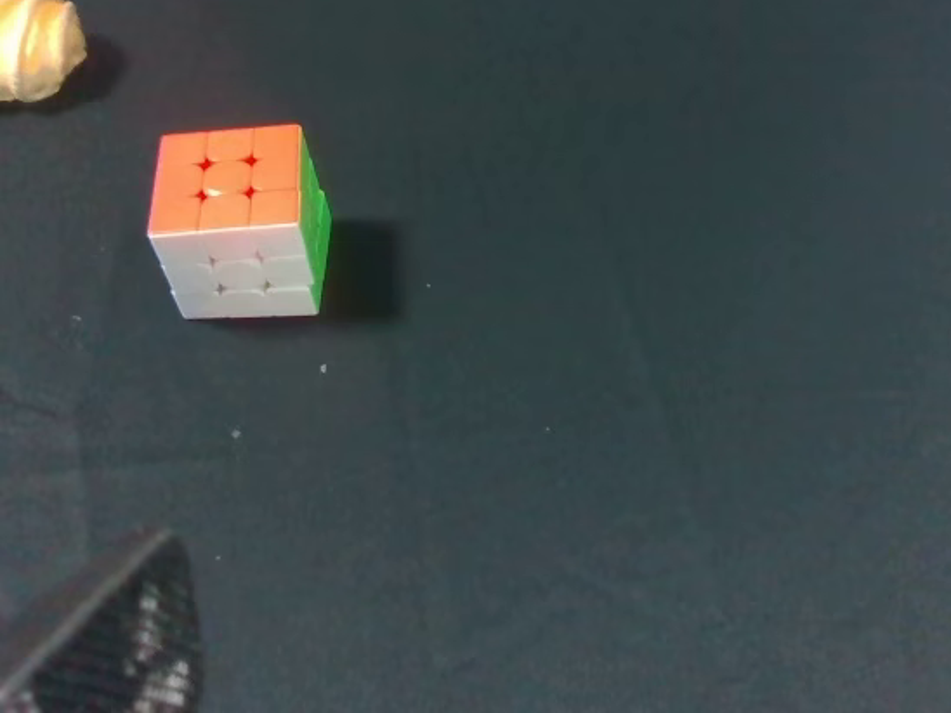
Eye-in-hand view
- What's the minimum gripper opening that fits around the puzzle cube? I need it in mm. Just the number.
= 78
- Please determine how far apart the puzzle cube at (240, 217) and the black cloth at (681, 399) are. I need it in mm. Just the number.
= 187
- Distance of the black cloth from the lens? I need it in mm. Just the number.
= 428
